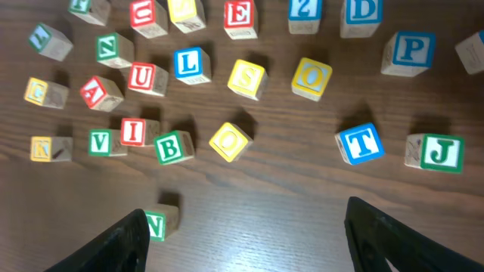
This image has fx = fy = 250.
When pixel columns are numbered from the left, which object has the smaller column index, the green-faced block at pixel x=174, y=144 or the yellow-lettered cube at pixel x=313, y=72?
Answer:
the green-faced block
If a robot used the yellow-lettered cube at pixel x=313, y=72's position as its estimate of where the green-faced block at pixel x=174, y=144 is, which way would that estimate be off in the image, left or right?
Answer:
right
